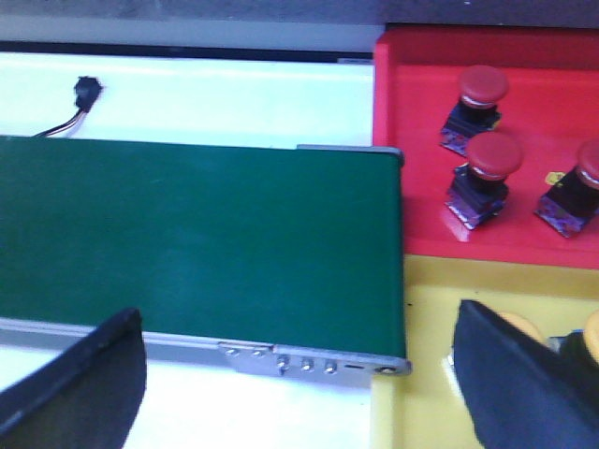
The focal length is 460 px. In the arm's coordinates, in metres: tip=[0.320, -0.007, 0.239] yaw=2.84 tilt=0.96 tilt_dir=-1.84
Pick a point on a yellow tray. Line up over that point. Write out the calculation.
Yellow tray: pixel (418, 412)
Where the gripper would land: (325, 441)
Error right in the picture ≈ 0.062 m
Error up in the picture ≈ 0.027 m
Picture right, in the arm's axes = (cos(yaw), sin(yaw)) = (cos(2.84), sin(2.84)) = (-0.955, 0.297)
Picture up, in the arm's axes = (-sin(yaw), cos(yaw)) = (-0.297, -0.955)
Move = error right × picture right + error up × picture up = 0.062 × (-0.955, 0.297) + 0.027 × (-0.297, -0.955) = (-0.067, -0.007) m
New position = tip + move = (0.320, -0.007) + (-0.067, -0.007) = (0.253, -0.014) m
Length of the move = √((-0.067)² + (-0.007)²) = 0.067 m
Lined up already (within 0.02 m)? 0.067 ≥ 0.02, so no
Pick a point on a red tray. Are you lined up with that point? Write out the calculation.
Red tray: pixel (549, 108)
Where the gripper would land: (325, 441)
Error right in the picture ≈ 0.222 m
Error up in the picture ≈ 0.288 m
Picture right, in the arm's axes = (cos(yaw), sin(yaw)) = (cos(2.84), sin(2.84)) = (-0.955, 0.297)
Picture up, in the arm's axes = (-sin(yaw), cos(yaw)) = (-0.297, -0.955)
Move = error right × picture right + error up × picture up = 0.222 × (-0.955, 0.297) + 0.288 × (-0.297, -0.955) = (-0.298, -0.209) m
New position = tip + move = (0.320, -0.007) + (-0.298, -0.209) = (0.022, -0.216) m
Length of the move = √((-0.298)² + (-0.209)²) = 0.364 m
Lined up (within 0.02 m)? 0.364 ≥ 0.02, so no
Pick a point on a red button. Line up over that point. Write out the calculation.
Red button: pixel (483, 83)
Where the gripper would land: (325, 441)
Error right in the picture ≈ 0.133 m
Error up in the picture ≈ 0.243 m
Picture right, in the arm's axes = (cos(yaw), sin(yaw)) = (cos(2.84), sin(2.84)) = (-0.955, 0.297)
Picture up, in the arm's axes = (-sin(yaw), cos(yaw)) = (-0.297, -0.955)
Move = error right × picture right + error up × picture up = 0.133 × (-0.955, 0.297) + 0.243 × (-0.297, -0.955) = (-0.199, -0.193) m
New position = tip + move = (0.320, -0.007) + (-0.199, -0.193) = (0.121, -0.200) m
Length of the move = √((-0.199)² + (-0.193)²) = 0.277 m
Lined up already (within 0.02 m)? 0.277 ≥ 0.02, so no
